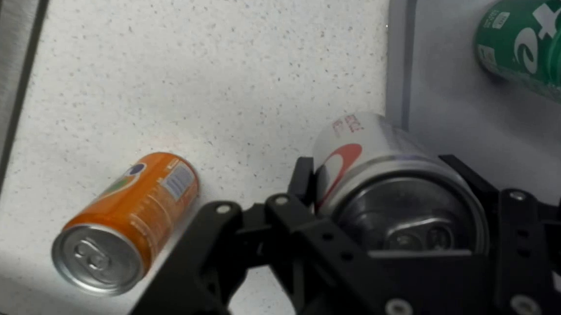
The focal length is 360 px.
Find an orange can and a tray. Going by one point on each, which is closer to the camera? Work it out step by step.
Orange can: pixel (108, 245), depth ≈ 20.8 cm
Tray: pixel (470, 114), depth ≈ 27.7 cm
Compare the depths: 20.8 < 27.7
Answer: orange can
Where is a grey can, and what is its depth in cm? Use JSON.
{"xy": [396, 198], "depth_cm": 12.5}
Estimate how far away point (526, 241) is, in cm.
8.9
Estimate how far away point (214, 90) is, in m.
0.279
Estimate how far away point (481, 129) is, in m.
0.281
